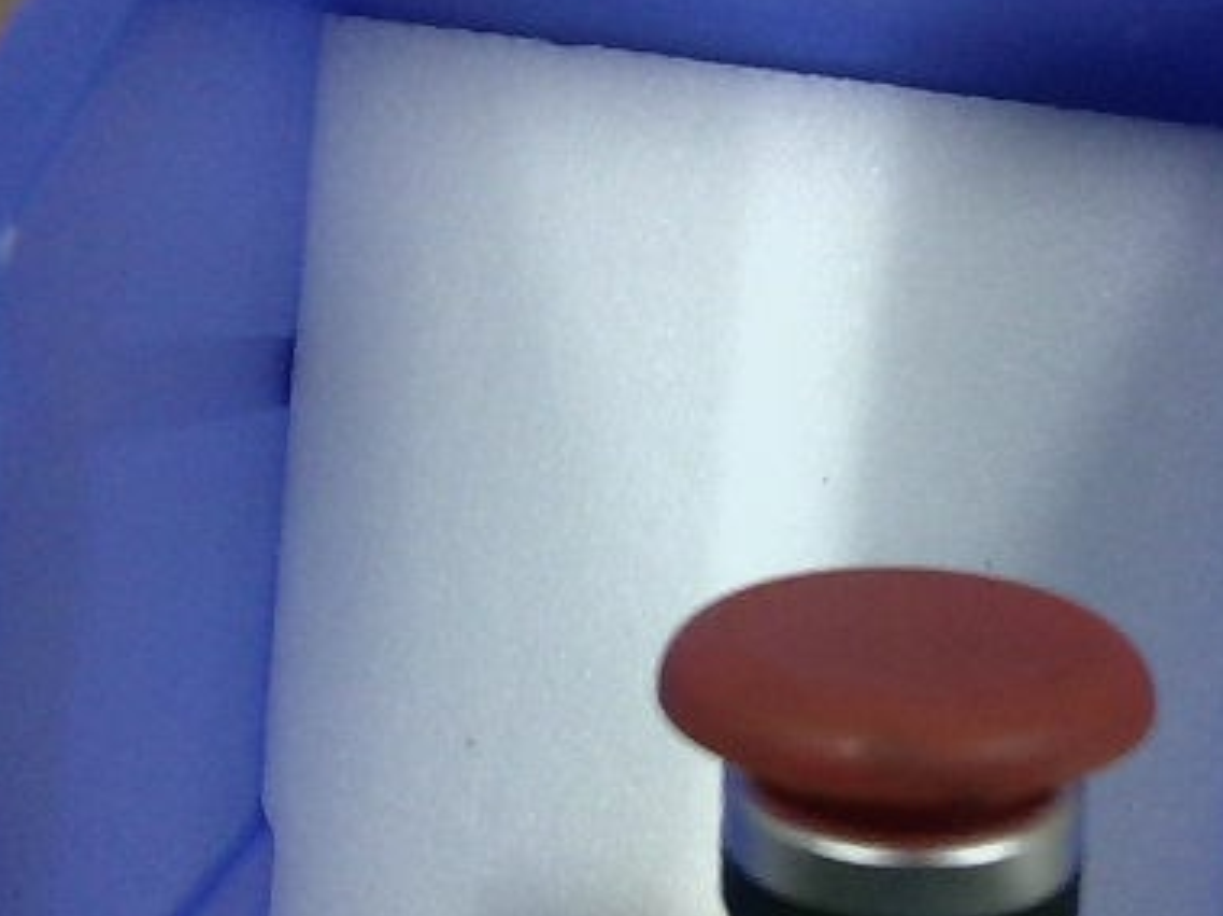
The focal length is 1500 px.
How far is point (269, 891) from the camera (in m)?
0.26
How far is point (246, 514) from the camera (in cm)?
23.2
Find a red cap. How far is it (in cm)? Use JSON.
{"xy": [898, 704], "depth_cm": 12.7}
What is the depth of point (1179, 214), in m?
0.26
